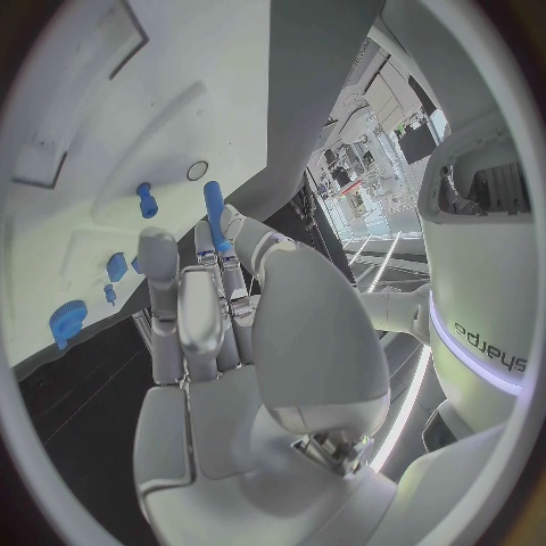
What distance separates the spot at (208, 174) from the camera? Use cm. ~15 cm
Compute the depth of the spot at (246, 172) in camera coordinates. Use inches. ~8 in
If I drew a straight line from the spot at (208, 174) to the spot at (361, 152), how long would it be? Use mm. ~3530 mm
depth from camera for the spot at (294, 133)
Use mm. ~185 mm
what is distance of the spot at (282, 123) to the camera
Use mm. ~151 mm
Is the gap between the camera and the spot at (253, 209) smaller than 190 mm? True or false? false
